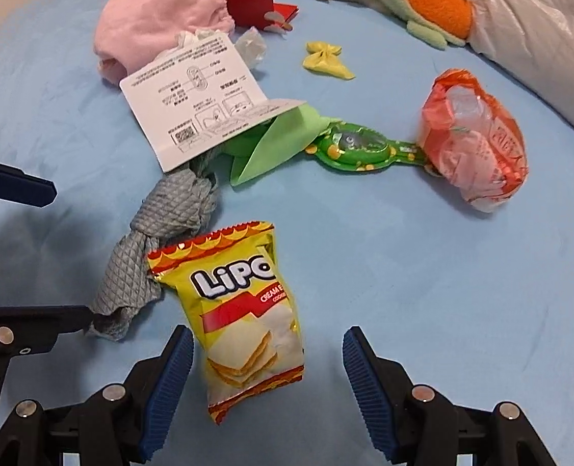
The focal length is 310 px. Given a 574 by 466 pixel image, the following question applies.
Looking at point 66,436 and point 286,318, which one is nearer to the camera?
point 66,436

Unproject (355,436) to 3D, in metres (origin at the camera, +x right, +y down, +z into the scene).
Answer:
(0.034, 0.096, 0.124)

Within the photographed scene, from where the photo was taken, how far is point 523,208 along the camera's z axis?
0.21 metres

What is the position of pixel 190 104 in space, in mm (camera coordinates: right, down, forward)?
(-66, -92, 202)

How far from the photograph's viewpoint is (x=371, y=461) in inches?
4.63

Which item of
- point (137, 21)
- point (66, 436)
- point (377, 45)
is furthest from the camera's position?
point (377, 45)

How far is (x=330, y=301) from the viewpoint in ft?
0.52

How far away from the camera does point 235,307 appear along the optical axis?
0.402ft

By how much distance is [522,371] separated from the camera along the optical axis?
14.2 cm

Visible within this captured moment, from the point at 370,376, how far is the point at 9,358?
125 mm

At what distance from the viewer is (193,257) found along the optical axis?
0.14 m

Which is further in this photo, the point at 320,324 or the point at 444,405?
the point at 320,324

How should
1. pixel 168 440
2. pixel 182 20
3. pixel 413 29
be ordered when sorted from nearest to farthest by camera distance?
1. pixel 168 440
2. pixel 182 20
3. pixel 413 29

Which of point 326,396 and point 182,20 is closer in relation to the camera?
point 326,396

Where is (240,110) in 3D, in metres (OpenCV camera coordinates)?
(-0.032, -0.087, 0.210)

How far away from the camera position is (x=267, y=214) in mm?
181

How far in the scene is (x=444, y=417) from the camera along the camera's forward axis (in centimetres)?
6.4

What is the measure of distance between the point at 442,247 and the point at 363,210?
0.06 metres

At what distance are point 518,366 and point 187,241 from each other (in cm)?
21.1

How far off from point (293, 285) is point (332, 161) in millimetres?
88

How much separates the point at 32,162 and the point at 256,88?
0.19m

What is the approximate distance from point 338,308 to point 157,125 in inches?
6.64

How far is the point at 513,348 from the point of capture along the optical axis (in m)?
0.15
